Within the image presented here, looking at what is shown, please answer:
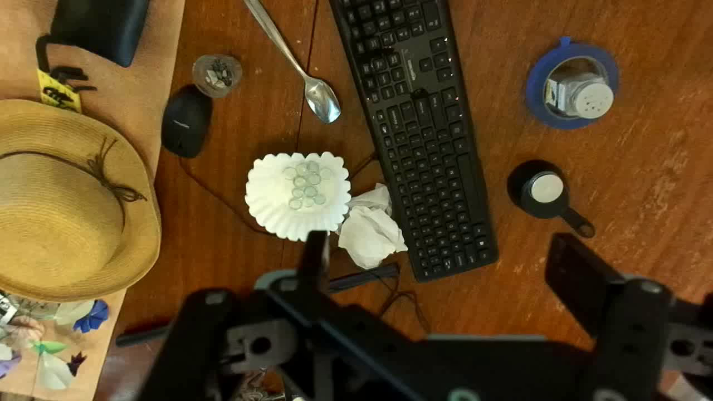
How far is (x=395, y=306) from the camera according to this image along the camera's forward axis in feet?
2.385

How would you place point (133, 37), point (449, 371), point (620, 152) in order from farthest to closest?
point (620, 152) > point (133, 37) > point (449, 371)

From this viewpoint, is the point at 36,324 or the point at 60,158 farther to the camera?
the point at 36,324

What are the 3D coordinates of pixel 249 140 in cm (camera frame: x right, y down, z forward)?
(-16.3, -9.2, 60.4)

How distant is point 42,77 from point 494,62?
62.0 cm

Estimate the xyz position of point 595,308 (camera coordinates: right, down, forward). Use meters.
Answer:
(0.074, 0.033, 0.129)

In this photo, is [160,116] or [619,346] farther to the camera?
[160,116]

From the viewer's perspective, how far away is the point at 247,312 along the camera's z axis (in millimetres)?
111

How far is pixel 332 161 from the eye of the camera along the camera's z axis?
1.905ft

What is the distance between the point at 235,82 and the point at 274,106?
0.062 meters

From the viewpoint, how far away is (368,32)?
0.510 m

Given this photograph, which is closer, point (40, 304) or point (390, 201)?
point (390, 201)

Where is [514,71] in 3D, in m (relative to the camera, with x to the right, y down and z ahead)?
(0.207, -0.174, 0.544)

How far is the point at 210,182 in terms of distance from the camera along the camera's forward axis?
637mm

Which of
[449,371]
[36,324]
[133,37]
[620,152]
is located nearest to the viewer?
[449,371]

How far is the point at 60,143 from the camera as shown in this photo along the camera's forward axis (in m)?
0.591

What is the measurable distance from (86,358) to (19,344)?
11.6cm

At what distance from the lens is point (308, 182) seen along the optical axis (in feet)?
2.043

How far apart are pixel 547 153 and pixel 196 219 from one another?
1.808ft

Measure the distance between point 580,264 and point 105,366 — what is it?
3.172 feet

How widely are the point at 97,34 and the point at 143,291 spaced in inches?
17.41

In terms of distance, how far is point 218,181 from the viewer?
25.04 inches

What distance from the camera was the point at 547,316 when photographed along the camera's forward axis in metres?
0.719
